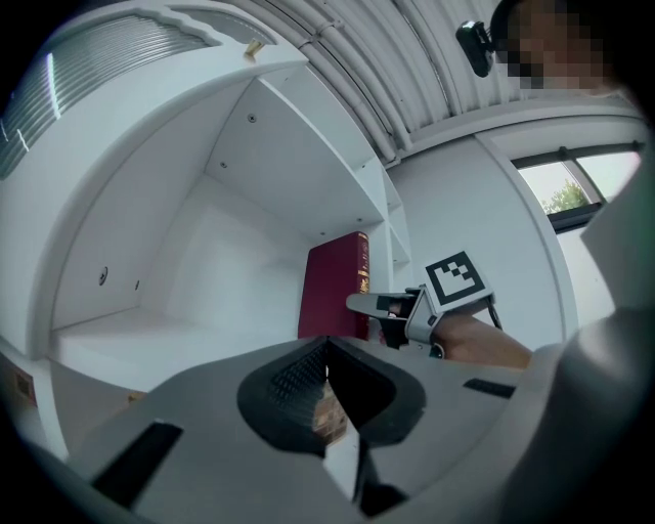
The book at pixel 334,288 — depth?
The camera is 29 cm from the book at pixel 334,288.
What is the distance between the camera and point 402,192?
The camera is 110 cm from point 402,192.
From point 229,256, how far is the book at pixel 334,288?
Somewhere around 23 cm.
